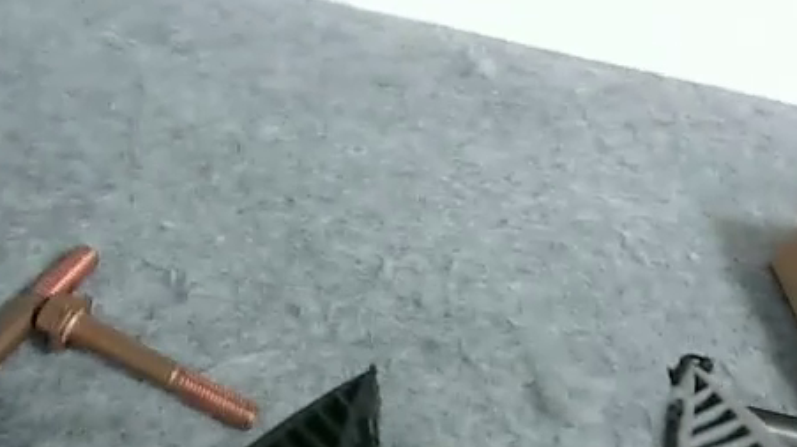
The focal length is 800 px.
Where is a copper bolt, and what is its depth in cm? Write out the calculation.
Pixel: (66, 320)
Edges: (40, 309), (255, 405)
Span in pixels = √((255 − 40)² + (405 − 309)²) = 235 px
Actual span ≈ 7.3 cm
Depth = focal length × actual span / span in pixels = 800 × 7.3 / 235 = 24.9 cm
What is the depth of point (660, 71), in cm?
51.3
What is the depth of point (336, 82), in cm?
39.4
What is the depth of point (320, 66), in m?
0.398
